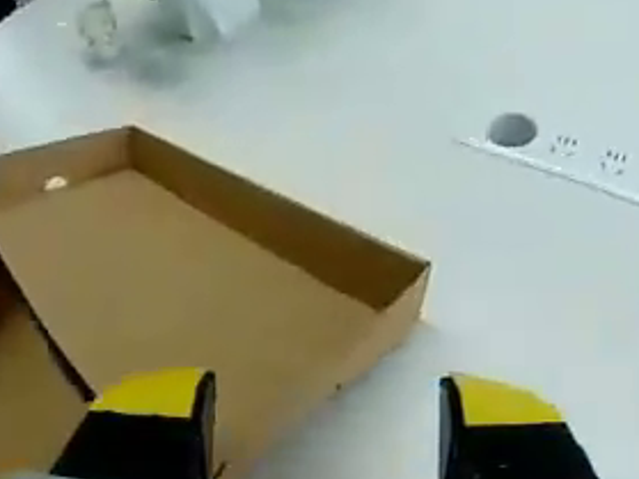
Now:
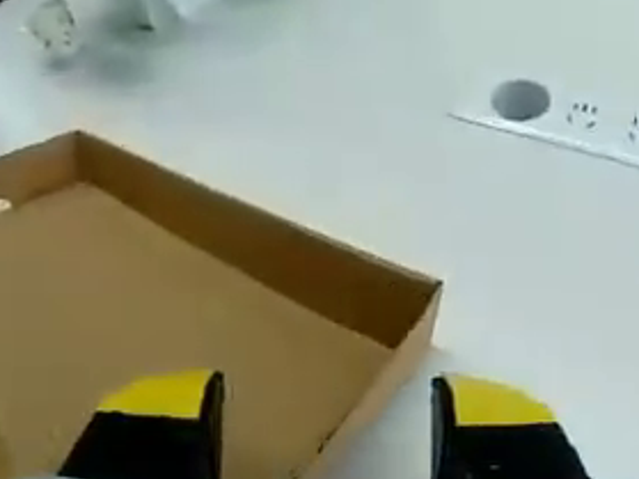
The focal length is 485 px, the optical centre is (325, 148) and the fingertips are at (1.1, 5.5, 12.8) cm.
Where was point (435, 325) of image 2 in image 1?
[423, 300]
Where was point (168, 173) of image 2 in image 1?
[214, 163]
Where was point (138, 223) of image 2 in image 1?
[176, 205]
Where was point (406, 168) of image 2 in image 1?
[411, 179]
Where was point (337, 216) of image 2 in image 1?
[347, 208]
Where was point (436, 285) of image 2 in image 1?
[425, 265]
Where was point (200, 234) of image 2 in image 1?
[236, 215]
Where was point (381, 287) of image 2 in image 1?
[378, 264]
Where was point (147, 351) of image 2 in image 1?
[175, 315]
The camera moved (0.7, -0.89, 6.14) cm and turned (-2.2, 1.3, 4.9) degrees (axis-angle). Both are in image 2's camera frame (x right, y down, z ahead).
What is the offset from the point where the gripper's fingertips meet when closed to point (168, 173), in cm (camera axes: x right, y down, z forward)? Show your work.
Match in image 1: (214, 163)
Lens distortion: too large to triangulate
Estimated depth ≈ 27.4 cm
Right of the camera ≈ -9.2 cm
Down from the camera ≈ 1.4 cm
From the fingertips = (right, down, depth) - fingertips = (-9.2, 1.4, 27.4) - (1.1, 5.5, 12.8) = (-10.3, -4.1, 14.6) cm
Between the fingers? no
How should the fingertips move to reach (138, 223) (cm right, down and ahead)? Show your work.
Match in image 1: (176, 205)
Lens distortion: too large to triangulate
Estimated depth ≈ 29.9 cm
Right of the camera ≈ -12.2 cm
Down from the camera ≈ 4.9 cm
From the fingertips = (right, down, depth) - fingertips = (-12.2, 4.9, 29.9) - (1.1, 5.5, 12.8) = (-13.3, -0.6, 17.1) cm
Between the fingers? no
